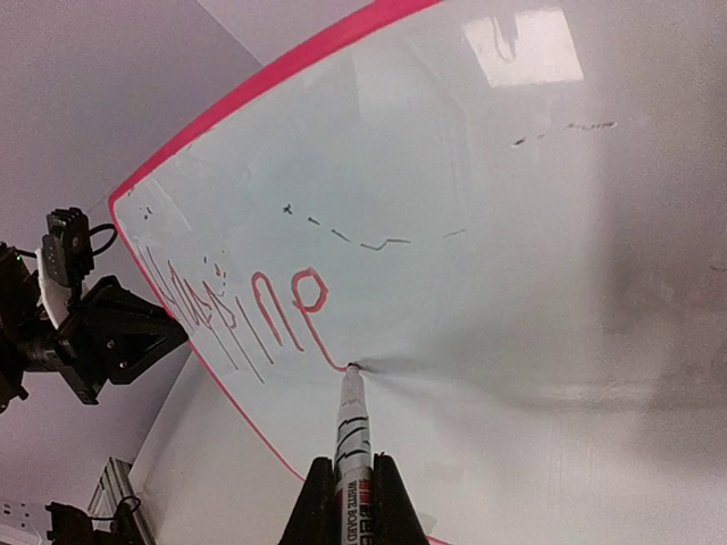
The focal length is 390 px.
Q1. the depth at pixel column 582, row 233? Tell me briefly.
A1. Close to 68 millimeters.

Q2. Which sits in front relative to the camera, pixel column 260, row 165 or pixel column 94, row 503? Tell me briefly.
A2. Should be pixel column 260, row 165.

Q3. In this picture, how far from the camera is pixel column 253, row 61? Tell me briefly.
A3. Roughly 603 millimeters.

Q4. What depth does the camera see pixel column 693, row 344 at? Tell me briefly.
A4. It's about 63 millimeters away.

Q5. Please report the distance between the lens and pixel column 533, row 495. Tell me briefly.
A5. The depth is 137 millimeters.

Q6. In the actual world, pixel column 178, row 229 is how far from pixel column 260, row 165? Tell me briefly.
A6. Roughly 84 millimeters.

